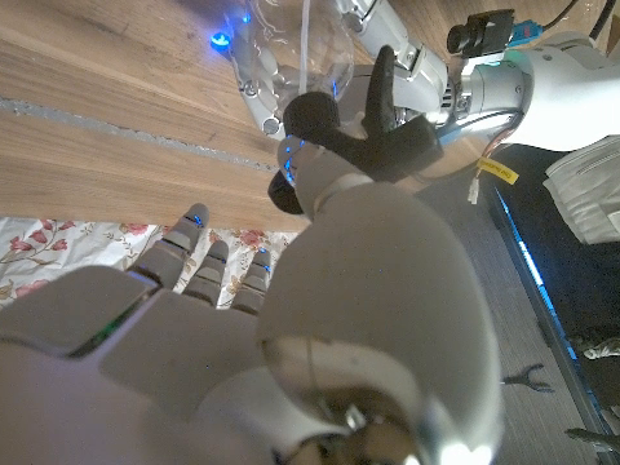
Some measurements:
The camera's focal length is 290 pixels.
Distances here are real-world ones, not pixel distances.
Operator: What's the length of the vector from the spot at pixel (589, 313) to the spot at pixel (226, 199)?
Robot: about 161.0cm
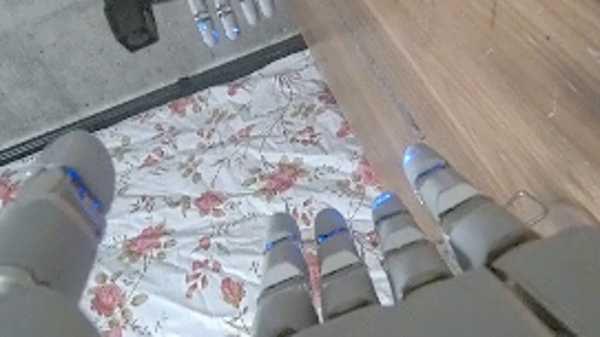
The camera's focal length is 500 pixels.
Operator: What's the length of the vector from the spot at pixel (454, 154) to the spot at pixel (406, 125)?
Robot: about 12.0cm
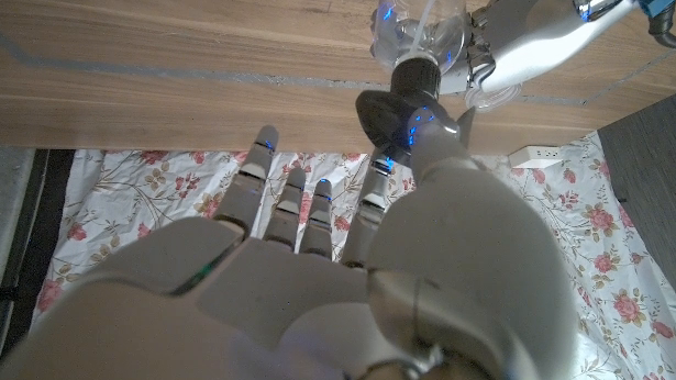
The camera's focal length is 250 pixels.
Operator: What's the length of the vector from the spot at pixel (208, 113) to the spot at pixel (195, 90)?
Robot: about 5.9cm
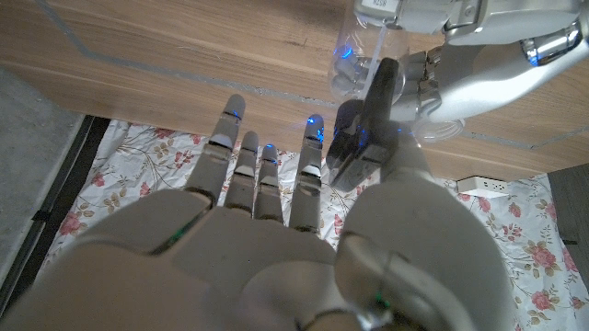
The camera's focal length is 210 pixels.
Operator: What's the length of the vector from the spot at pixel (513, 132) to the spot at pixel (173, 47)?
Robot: about 73.8cm
